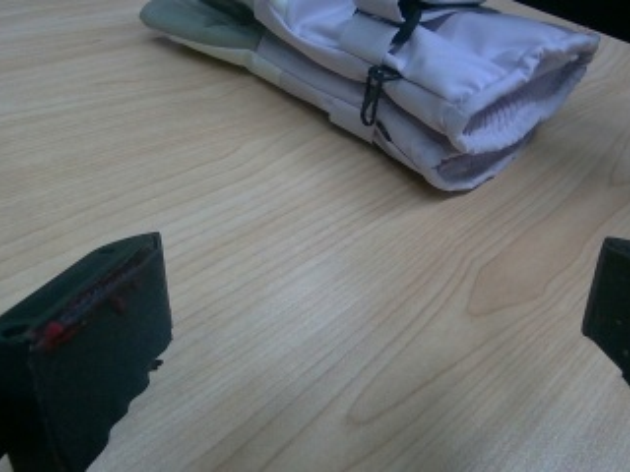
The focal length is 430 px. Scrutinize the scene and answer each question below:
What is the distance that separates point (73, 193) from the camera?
0.587 feet

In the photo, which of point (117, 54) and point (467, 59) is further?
point (117, 54)

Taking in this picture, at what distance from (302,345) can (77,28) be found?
0.933ft

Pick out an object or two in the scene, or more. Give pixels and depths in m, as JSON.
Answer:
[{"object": "gloves", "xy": [412, 81], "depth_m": 0.181}]

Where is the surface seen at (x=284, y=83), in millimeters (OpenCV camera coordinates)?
(-17, -86, 242)

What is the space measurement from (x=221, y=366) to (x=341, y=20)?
0.563ft

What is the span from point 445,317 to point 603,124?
20.0 cm

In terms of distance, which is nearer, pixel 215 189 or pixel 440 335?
pixel 440 335

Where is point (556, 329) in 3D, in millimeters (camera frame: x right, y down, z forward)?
(86, 33, 147)

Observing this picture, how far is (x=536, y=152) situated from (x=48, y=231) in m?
0.235

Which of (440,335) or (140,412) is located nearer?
(140,412)

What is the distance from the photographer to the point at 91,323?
0.212ft

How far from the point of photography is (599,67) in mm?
321

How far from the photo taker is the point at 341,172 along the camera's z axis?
0.203 m

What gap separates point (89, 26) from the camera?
0.300 m

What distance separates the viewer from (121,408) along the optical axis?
7.2cm

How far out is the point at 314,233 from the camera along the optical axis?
0.567 ft

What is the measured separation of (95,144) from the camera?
0.668 feet
